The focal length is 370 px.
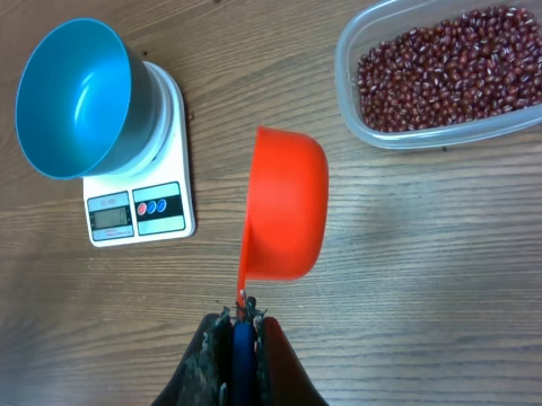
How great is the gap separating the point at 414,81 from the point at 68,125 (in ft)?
1.265

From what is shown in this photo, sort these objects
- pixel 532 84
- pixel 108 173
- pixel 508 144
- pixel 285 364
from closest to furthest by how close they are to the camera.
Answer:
pixel 285 364 → pixel 532 84 → pixel 508 144 → pixel 108 173

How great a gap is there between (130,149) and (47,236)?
239 mm

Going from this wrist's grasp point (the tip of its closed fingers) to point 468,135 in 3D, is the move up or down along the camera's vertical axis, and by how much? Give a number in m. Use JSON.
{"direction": "up", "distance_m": 0.082}

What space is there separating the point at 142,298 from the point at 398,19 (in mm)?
392

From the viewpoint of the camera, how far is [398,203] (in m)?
0.340

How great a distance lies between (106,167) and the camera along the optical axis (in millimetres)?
362

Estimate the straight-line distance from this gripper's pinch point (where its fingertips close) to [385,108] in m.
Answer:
0.262

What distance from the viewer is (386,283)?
0.338 metres

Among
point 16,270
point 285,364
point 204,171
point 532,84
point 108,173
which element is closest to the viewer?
point 285,364

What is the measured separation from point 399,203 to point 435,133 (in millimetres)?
89

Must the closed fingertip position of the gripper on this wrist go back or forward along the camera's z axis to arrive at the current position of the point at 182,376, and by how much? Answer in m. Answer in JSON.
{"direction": "back", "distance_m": 0.033}

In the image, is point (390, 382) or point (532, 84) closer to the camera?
point (532, 84)

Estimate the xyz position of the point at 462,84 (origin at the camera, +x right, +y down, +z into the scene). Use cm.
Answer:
(14.9, -9.3, 29.2)

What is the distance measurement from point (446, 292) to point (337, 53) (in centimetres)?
22.1

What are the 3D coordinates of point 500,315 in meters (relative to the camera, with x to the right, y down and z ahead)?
(0.186, 0.091, 0.306)

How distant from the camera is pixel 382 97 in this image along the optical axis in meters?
0.313

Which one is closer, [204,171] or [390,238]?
[390,238]

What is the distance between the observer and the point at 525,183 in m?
0.306

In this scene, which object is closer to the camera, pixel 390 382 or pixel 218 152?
pixel 390 382

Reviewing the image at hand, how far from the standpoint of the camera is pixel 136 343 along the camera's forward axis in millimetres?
433

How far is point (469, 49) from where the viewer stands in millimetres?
293

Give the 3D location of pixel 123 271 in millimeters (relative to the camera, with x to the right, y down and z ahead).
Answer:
(-184, 85, 448)

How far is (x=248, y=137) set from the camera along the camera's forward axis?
1.310 ft

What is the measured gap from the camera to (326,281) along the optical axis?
14.08 inches

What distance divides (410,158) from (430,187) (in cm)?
3.2

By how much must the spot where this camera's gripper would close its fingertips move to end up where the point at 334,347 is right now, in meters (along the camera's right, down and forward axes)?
(0.065, 0.103, 0.256)
